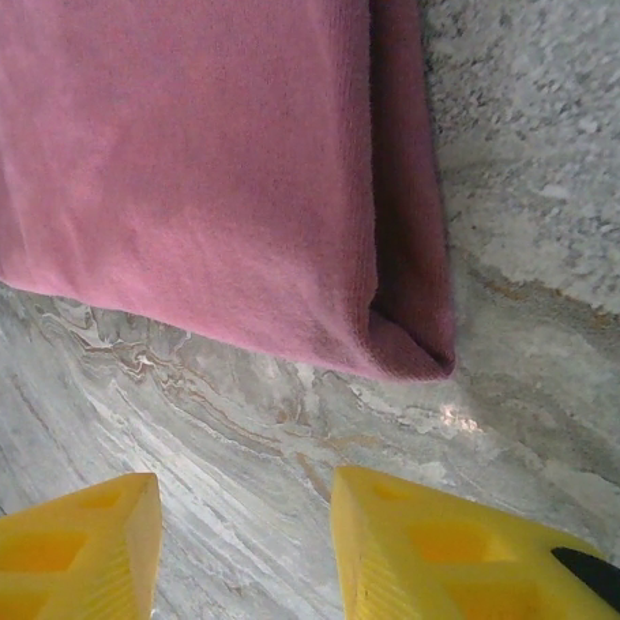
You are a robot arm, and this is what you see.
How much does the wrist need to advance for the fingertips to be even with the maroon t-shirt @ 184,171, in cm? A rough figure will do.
Around 5 cm.
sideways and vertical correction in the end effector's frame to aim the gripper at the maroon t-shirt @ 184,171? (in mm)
13 mm left, 47 mm up.
